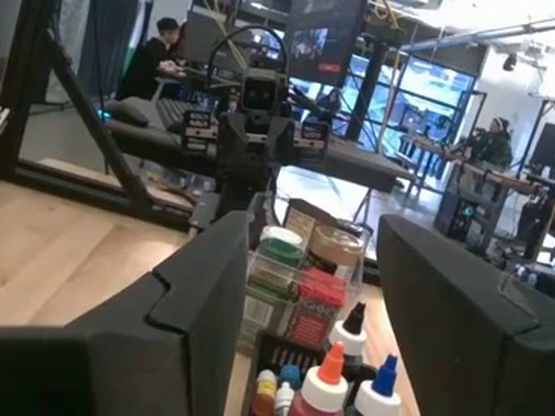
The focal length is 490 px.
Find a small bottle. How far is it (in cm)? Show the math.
Pixel: (327, 375)
Opposite edges: (305, 375), (346, 392)
Apparent size = √((346 − 305)² + (392 − 375)²) = 44 px
Physical size ≈ 2.7 cm
Distance = focal length × physical size / apparent size = 490 × 2.7 / 44 = 30.1 cm
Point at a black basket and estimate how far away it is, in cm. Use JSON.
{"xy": [275, 353], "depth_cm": 43.2}
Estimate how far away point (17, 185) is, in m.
0.736
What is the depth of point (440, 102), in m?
5.285
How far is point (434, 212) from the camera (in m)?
5.273
